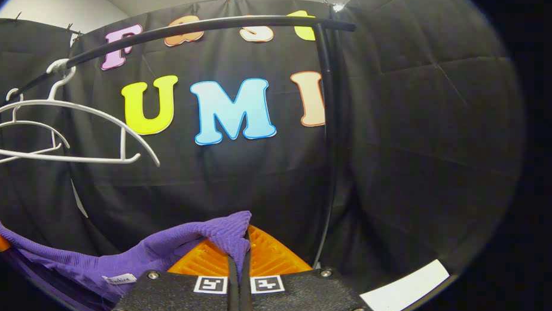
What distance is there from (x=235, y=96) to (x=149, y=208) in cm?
74.5

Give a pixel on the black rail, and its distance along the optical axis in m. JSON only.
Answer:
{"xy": [206, 25], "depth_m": 0.179}

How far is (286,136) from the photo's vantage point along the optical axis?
2.850 feet

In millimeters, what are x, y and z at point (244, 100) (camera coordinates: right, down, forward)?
(-133, -276, 807)

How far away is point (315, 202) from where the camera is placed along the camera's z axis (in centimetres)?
95.6

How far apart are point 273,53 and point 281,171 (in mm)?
653

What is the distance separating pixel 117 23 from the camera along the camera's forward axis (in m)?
0.605

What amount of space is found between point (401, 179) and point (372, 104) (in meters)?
0.398

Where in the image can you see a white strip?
(402,288)

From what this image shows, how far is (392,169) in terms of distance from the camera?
2.343 ft

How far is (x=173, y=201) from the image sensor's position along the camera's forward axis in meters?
0.782

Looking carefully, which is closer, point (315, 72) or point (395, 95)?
point (395, 95)

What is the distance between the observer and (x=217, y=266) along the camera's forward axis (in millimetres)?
86

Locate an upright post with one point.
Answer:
[330, 143]

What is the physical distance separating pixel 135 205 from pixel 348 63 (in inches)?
54.92

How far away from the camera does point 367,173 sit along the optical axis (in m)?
0.862

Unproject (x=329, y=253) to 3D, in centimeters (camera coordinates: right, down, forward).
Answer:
(37.5, 72.1, 107.6)

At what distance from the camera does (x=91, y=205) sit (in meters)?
0.670

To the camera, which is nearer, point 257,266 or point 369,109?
point 257,266

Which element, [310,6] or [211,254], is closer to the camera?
[211,254]

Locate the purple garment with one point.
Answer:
(124, 261)
